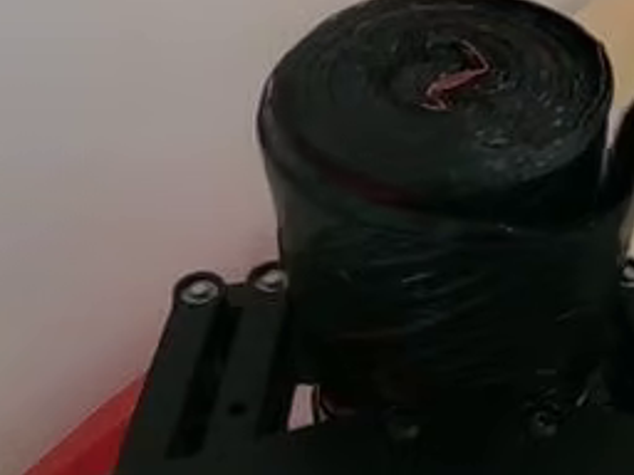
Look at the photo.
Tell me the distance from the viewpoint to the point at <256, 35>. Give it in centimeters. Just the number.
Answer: 46.3
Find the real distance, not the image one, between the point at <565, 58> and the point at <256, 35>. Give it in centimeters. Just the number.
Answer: 35.0
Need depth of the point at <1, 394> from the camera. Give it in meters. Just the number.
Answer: 0.446
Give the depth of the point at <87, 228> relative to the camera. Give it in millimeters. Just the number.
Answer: 442
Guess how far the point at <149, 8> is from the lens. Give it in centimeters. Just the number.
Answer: 42.0
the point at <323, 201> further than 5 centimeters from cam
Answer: Yes
